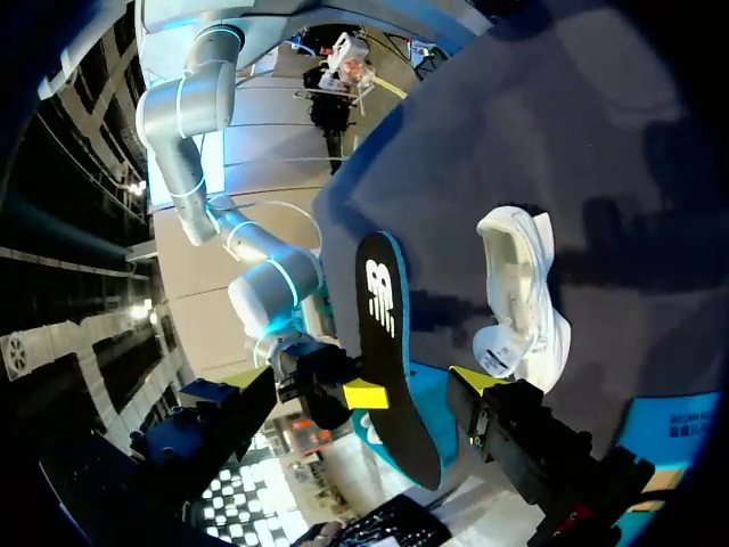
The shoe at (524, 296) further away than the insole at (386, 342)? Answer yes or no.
yes
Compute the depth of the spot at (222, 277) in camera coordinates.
around 185.8 centimetres
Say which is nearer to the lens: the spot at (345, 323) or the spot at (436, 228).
the spot at (436, 228)
